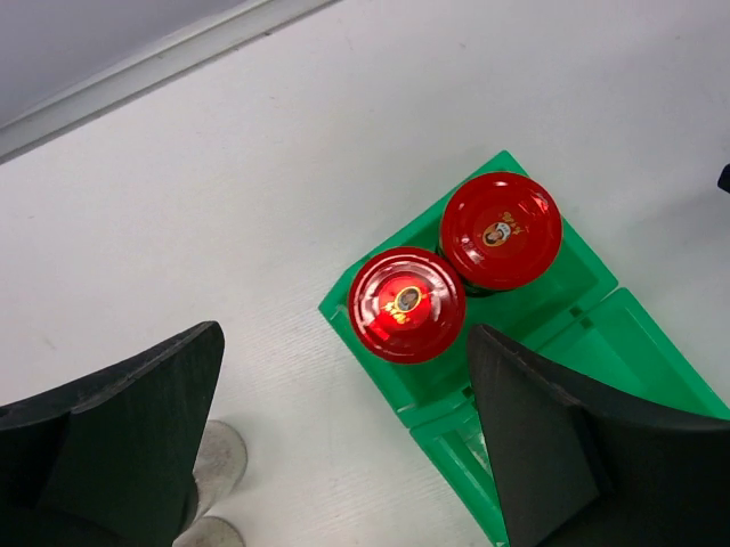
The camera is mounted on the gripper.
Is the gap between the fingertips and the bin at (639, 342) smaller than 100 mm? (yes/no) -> no
